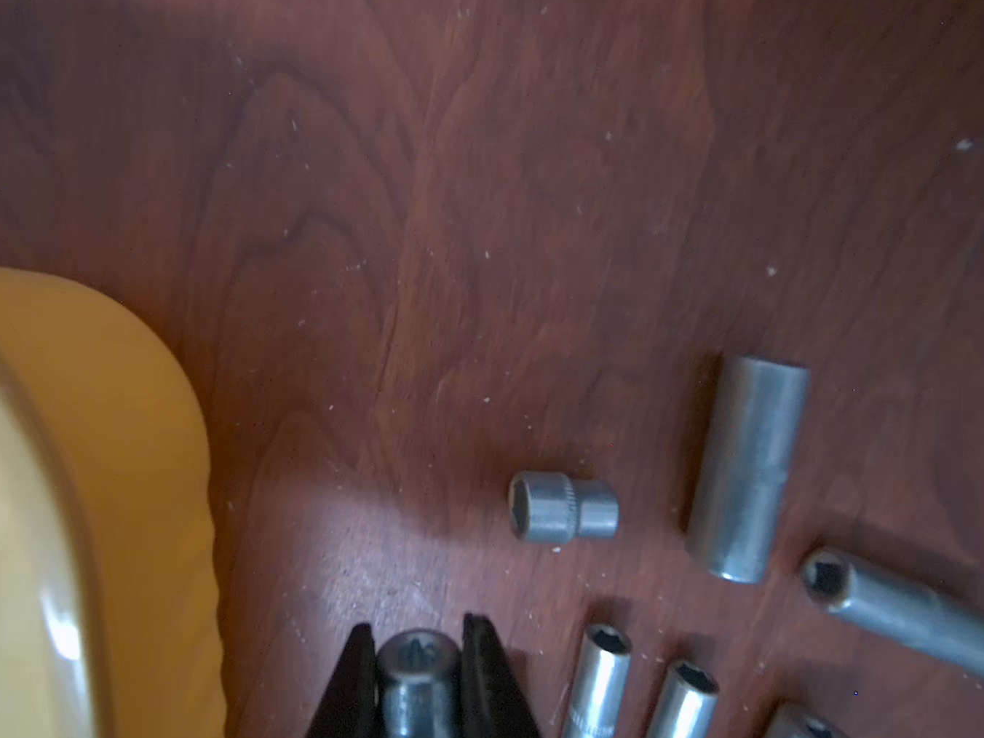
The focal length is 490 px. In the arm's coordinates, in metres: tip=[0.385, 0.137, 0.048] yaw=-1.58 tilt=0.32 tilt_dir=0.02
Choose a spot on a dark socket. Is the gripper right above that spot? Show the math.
Dark socket: at (422, 682)
Spot straight below the gripper: (434, 654)
Gap right in the picture ≈ -0.001 m
Gap up in the picture ≈ 0.009 m (measured in the arm's xy plane; from this camera angle, the point appears below the landing spot)
Picture right, in the arm's axes = (cos(yaw), sin(yaw)) = (cos(-1.58), sin(-1.58)) = (-0.009, -1.000)
Picture up, in the arm's axes = (-sin(yaw), cos(yaw)) = (1.000, -0.009)
Move = gap right * picture right + gap up * picture up = -0.001 * (-0.009, -1.000) + 0.009 * (1.000, -0.009) = (0.009, 0.001) m
Goal = tip + move = (0.385, 0.137) + (0.009, 0.001) = (0.394, 0.138) m
Distance to move = sqrt(0.009^2 + 0.001^2) = 0.009 m
Lined up (within 0.02 m)? 0.009 < 0.02, so yes
